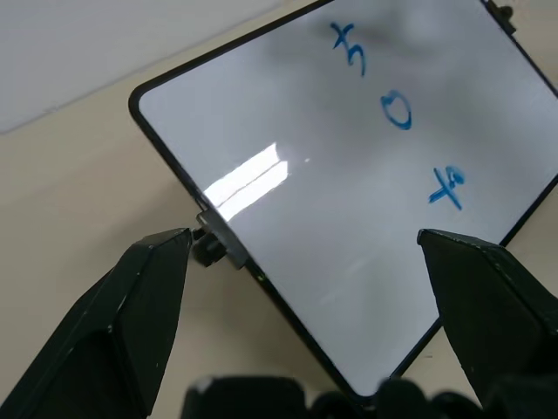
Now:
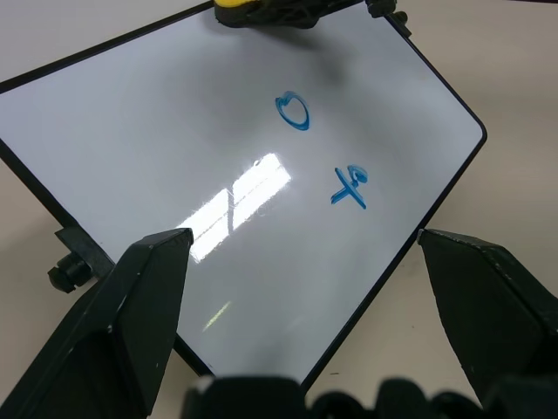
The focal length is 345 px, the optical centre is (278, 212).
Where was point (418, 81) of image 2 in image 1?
[524, 78]
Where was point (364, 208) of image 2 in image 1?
[460, 209]
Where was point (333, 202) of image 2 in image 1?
[431, 201]
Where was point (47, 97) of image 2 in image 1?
[190, 97]
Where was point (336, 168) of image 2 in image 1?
[435, 168]
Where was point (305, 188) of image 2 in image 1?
[404, 186]
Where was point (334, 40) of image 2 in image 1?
[438, 37]
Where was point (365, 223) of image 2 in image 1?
[460, 224]
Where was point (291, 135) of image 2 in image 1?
[393, 134]
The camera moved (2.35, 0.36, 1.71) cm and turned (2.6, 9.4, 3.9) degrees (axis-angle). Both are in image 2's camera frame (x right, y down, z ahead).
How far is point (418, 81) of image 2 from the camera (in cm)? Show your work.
Same point in image 1: (524, 78)
Lens distortion: too large to triangulate
Depth ≈ 27.1 cm
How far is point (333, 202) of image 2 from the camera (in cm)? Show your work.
Same point in image 1: (431, 201)
Lens distortion: small
With the camera's turn undone = (431, 201) rotated by (-2.6, -9.4, -3.9) degrees = (367, 209)
Shift in x = 367 − 333 = 34 px
Pixels from centre = 367 − 278 = 89 px
Depth = (focal length × move right − pixels from centre × move ahead) ÷ shift = (345 × 2.35 − 89 × 1.71) ÷ 34 = (810.75 − 152.19) ÷ 34 = 658.56 ÷ 34 = 19.4 cm
